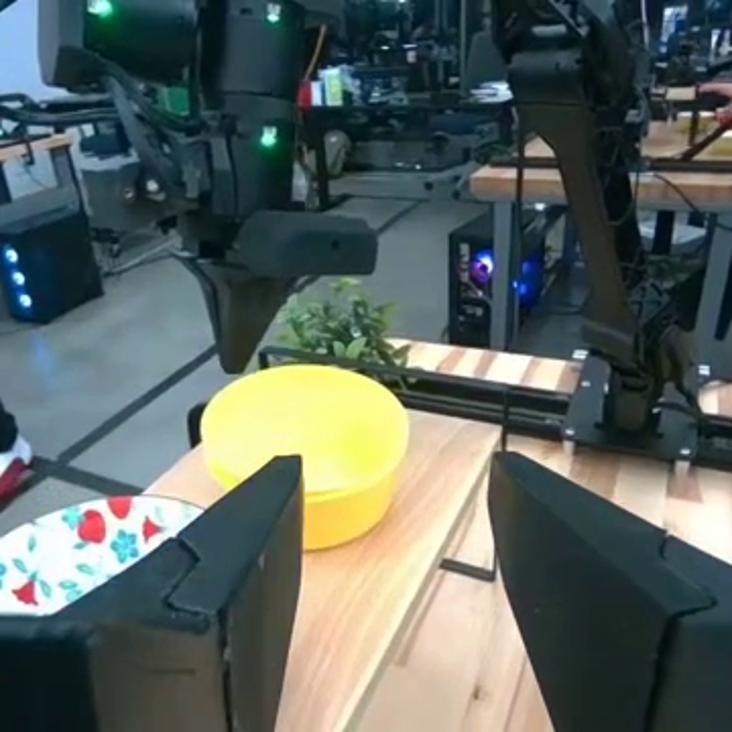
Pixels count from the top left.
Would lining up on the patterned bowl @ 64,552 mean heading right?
Nope.
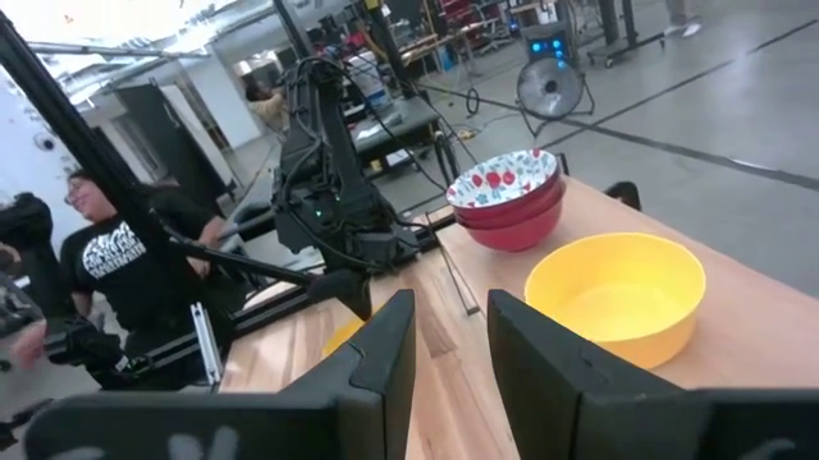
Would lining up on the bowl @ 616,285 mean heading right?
Yep.
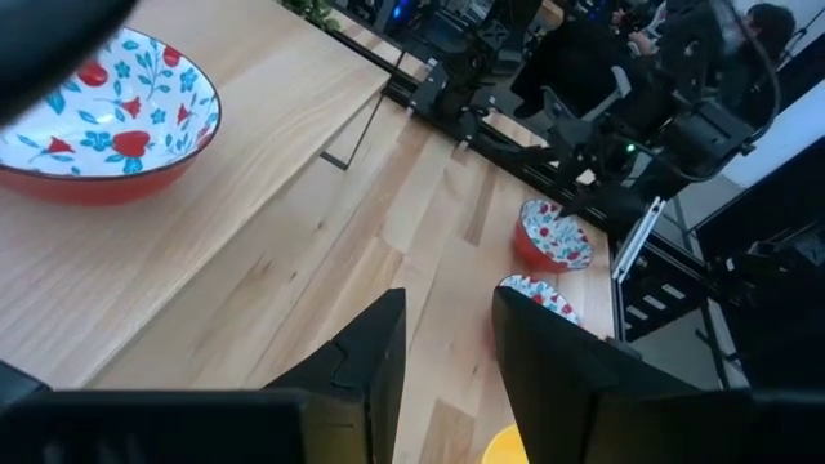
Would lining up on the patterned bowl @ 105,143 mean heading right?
Nope.
